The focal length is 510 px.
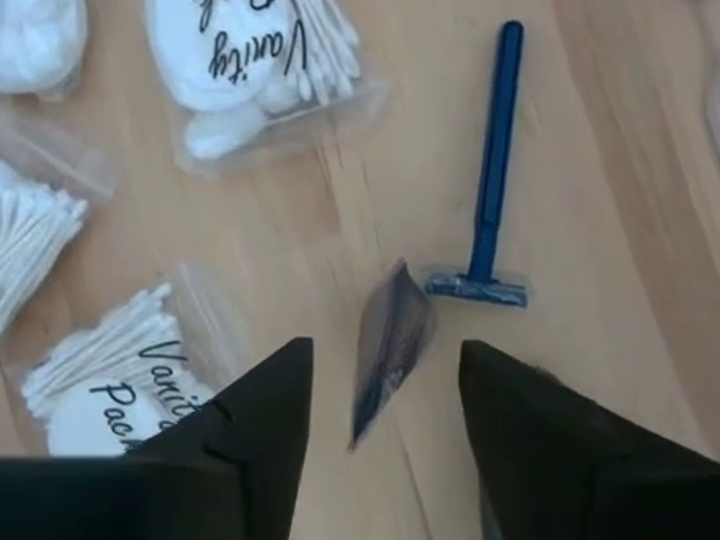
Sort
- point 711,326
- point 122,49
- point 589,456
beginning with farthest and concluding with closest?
point 122,49, point 711,326, point 589,456

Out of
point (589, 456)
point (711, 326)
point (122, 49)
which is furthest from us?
point (122, 49)

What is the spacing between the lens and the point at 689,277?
203 mm

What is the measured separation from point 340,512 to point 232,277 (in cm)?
11.4

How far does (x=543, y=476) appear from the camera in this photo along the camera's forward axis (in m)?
0.071

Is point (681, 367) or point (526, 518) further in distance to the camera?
point (681, 367)

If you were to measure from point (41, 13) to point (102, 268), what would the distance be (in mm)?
117

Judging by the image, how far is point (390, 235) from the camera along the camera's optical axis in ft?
0.716

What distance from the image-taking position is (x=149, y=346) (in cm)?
21.4

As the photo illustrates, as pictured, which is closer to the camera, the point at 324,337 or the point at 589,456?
the point at 589,456

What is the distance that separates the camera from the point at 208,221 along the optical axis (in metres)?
0.229

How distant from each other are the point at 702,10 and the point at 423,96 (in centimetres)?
11.3

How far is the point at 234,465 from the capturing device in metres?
0.057

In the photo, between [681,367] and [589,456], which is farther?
[681,367]

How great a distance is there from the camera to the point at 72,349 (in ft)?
0.733

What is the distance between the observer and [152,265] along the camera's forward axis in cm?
23.2

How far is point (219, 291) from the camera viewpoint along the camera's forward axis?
0.748ft

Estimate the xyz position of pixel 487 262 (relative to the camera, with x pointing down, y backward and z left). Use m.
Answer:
(-0.003, -0.205, -0.051)

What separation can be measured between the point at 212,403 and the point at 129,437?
0.543 ft

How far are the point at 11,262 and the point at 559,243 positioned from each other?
0.783 ft

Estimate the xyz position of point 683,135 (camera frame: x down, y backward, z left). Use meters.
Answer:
(-0.054, -0.203, -0.129)

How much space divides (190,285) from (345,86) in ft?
0.365

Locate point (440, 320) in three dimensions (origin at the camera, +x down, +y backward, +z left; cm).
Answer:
(2.1, -21.5, -3.4)
